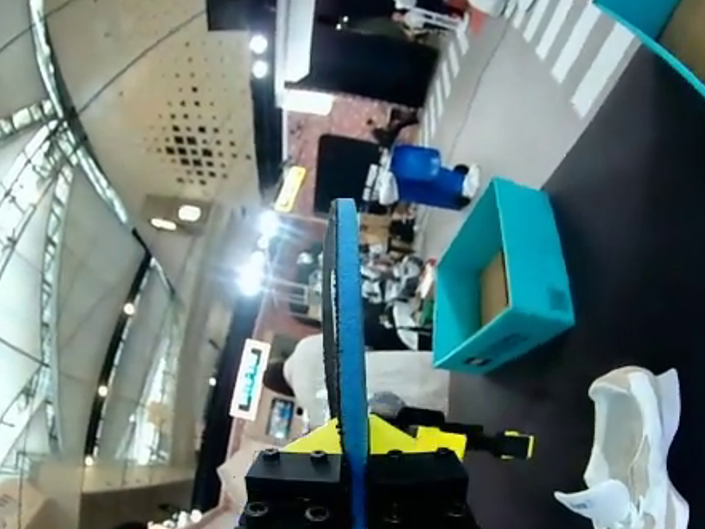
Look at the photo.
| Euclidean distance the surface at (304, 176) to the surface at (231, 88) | 2.40m. |
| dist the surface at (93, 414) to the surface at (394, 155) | 6.09m. |
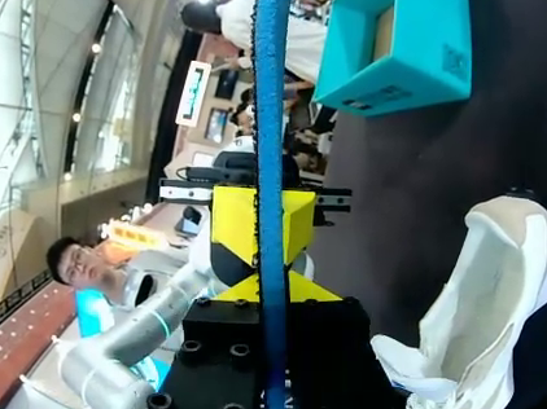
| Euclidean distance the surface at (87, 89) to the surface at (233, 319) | 6.57m. |
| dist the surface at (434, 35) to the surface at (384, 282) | 0.40m. |
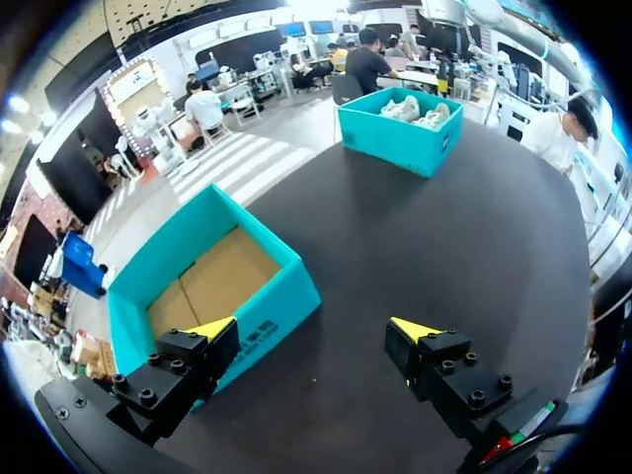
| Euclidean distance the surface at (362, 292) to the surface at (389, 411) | 0.21m. |
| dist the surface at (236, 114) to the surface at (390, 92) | 3.85m. |
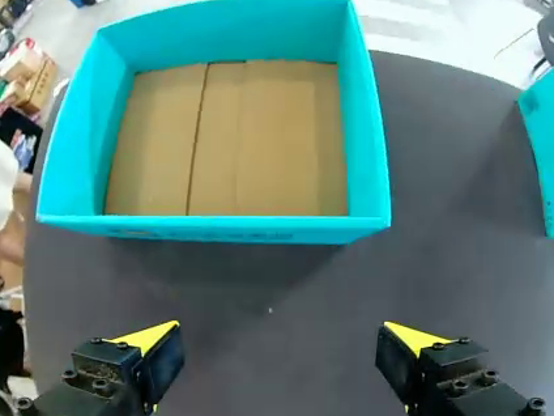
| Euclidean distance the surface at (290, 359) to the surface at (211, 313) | 0.12m. |
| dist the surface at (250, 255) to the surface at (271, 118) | 0.19m. |
